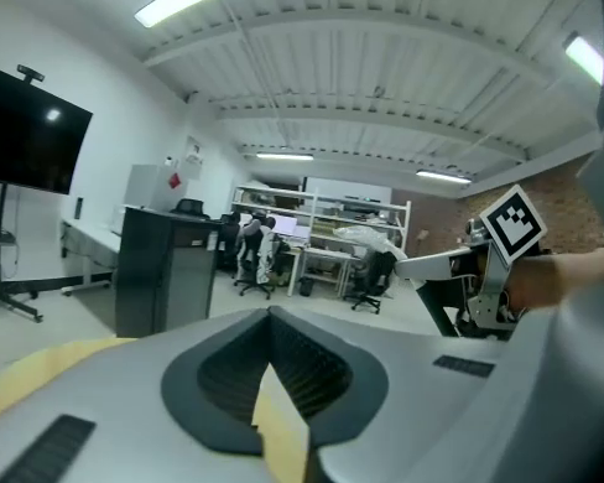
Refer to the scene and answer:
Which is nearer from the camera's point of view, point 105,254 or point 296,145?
point 105,254

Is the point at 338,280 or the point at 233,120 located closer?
the point at 233,120

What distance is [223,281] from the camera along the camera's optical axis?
4.440 m

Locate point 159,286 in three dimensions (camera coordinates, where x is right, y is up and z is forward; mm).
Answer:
(-808, -295, 901)

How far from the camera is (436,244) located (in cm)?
647.4

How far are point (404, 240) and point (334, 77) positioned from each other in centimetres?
514.5

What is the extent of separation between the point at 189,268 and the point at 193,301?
0.949 ft

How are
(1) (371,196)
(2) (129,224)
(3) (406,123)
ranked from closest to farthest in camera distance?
1. (2) (129,224)
2. (3) (406,123)
3. (1) (371,196)

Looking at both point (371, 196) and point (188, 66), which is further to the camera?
point (371, 196)

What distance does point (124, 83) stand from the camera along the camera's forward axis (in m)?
1.574

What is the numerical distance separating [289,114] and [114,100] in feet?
12.051

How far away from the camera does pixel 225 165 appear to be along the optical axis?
541.3 centimetres

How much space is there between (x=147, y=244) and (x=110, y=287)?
2.825 m

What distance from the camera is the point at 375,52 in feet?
6.169

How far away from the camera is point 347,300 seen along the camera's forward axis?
16.286 feet

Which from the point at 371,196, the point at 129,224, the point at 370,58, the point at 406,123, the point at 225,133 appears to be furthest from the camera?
the point at 371,196

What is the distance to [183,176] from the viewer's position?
2.809m

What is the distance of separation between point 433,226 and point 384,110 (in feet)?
16.281

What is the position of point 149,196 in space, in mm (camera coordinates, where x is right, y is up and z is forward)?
(-2368, 625, 2263)

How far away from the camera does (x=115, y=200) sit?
221.9 centimetres

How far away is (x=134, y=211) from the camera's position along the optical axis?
35.86 inches

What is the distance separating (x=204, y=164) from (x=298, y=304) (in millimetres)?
4316

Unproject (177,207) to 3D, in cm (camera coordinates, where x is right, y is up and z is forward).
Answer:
(-205.7, 51.0, 264.0)
